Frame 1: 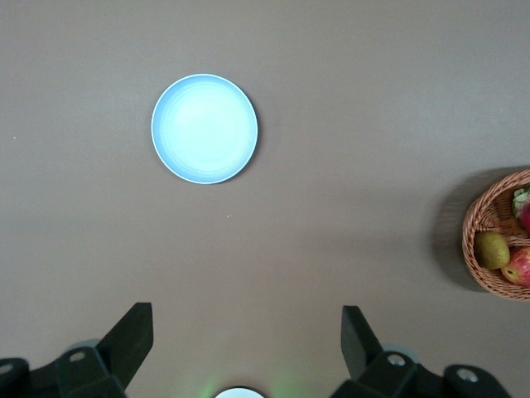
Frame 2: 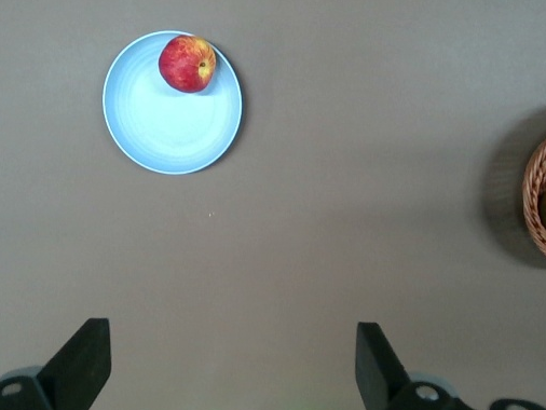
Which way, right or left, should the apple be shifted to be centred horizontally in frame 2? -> Right
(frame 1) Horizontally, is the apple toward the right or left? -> Right
